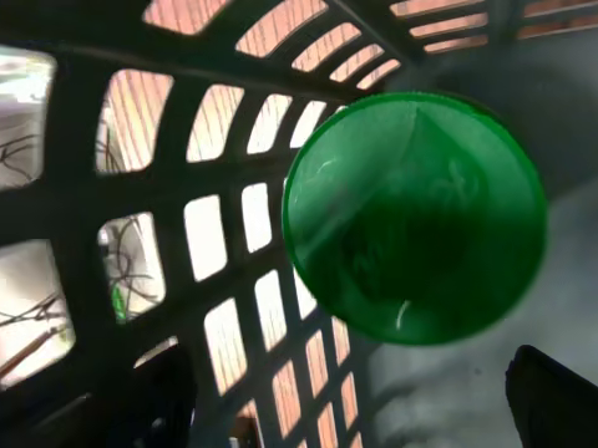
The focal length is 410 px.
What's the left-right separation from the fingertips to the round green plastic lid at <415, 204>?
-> right: 0.017 metres
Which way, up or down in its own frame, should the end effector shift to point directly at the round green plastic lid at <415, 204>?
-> up
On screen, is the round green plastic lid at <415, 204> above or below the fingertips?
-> above
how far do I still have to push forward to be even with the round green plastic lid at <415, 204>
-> 0.019 metres
